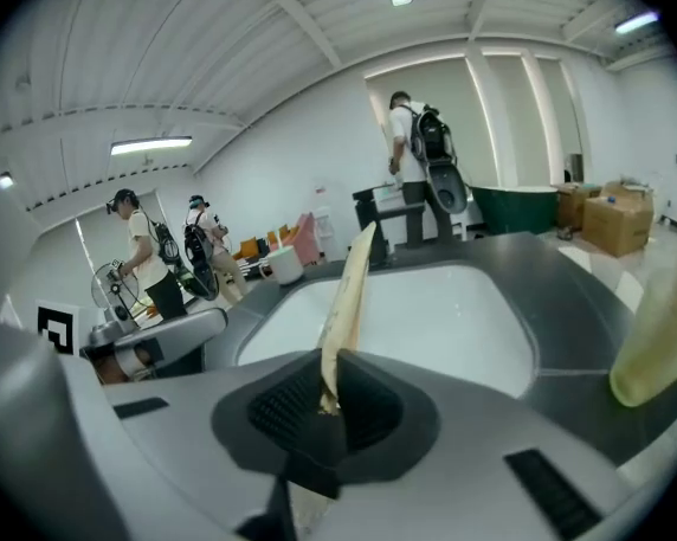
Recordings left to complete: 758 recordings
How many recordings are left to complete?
There are 758 recordings left to complete.
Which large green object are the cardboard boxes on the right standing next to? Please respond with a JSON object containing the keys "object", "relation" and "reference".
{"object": "cardboard boxes", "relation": "next to", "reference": "large green tub"}
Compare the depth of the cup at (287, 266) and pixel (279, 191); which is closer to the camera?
The cup at (287, 266)
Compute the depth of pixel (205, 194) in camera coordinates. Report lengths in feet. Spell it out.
Eleven feet
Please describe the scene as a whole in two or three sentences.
A wide-angle view shows a bright room with white walls, a ribbed white ceiling and ceiling lights. In the foreground, a grey gripper holds a thin, pale item over a white basin with a dark surround, near a white mug and a yellowish-green container. Farther back, three people wearing backpacks stand in the room, along with a fan, cardboard boxes and a large green tub.
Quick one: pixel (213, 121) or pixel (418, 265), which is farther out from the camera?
Pixel (213, 121)
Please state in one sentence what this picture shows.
The picture shows a gripper holding a thin, pale tan object above a white basin set in a dark countertop, with three people standing in the room beyond.
